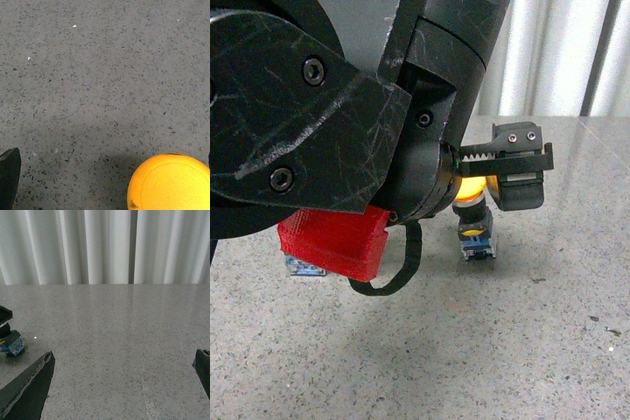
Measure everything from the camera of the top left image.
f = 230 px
Could you tell me how far to the left or right the yellow cap at (178, 196) is from the fingers? Tell me briefly.
Close to 0.021 m to the right.

